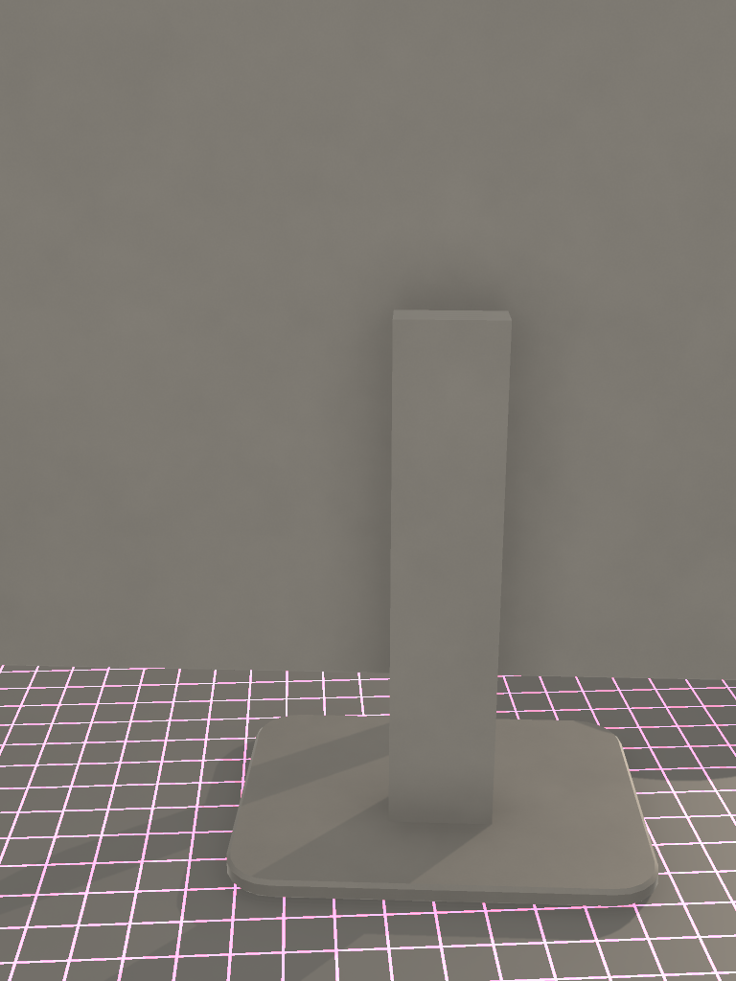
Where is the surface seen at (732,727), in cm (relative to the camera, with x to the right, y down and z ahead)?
(22.9, 14.9, 76.3)

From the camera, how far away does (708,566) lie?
0.623 metres

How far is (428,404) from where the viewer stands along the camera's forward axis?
1.885ft

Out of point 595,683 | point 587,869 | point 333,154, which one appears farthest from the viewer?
point 595,683

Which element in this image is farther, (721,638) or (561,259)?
(721,638)

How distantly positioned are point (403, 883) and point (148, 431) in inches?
10.16

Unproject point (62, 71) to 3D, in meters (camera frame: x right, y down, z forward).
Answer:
(-0.140, -0.193, 0.559)

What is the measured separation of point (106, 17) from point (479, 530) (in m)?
0.294

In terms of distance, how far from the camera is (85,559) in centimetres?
63.6

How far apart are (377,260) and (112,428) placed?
15.8 centimetres

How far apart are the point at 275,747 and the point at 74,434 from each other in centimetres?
23.0

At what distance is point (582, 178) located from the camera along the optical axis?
0.564 m

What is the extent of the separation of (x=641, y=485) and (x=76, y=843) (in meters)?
0.351

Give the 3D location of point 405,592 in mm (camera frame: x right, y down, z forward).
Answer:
(19, 51, 606)

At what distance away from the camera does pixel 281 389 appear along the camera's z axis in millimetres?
602

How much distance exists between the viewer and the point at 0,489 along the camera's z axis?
0.625m

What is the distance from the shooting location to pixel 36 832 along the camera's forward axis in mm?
656

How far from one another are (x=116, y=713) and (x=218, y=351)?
0.292 m

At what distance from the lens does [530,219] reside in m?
0.571

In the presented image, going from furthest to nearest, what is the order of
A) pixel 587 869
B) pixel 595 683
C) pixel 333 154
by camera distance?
pixel 595 683
pixel 587 869
pixel 333 154

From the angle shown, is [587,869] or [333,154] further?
[587,869]

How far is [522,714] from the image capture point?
2.556ft
